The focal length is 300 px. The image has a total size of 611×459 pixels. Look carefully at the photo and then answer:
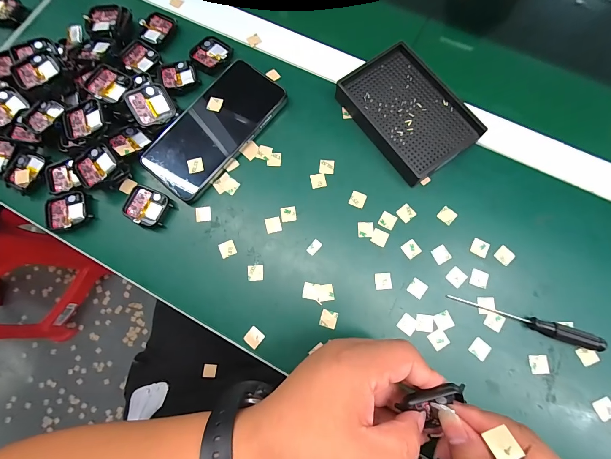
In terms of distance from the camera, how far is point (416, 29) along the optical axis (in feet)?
1.22

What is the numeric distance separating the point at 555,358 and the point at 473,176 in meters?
0.18

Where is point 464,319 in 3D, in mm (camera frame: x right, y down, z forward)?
(150, 84, 279)

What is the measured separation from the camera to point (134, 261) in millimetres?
304

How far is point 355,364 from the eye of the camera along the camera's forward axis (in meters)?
0.18

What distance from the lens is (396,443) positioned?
0.18m

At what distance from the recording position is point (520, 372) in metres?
0.27

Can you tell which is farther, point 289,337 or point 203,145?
point 203,145

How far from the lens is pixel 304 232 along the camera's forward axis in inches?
12.04

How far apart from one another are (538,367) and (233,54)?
0.45 m

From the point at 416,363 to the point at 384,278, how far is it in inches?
4.04

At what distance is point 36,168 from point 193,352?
0.28 metres

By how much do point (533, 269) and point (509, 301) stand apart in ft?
0.14

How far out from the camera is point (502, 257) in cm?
29.0

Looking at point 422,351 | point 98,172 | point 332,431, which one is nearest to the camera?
point 332,431

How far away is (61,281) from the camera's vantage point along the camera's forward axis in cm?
104.0

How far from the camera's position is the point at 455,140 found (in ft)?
1.00

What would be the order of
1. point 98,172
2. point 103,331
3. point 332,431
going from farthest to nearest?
point 103,331
point 98,172
point 332,431

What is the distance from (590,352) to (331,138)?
317mm

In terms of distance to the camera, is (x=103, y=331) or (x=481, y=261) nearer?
(x=481, y=261)

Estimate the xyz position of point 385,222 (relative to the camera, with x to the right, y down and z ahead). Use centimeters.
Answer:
(8.1, -0.7, 30.3)

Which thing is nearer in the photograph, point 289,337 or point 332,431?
point 332,431

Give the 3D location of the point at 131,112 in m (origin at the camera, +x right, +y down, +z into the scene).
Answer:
(-0.182, -0.121, 0.309)
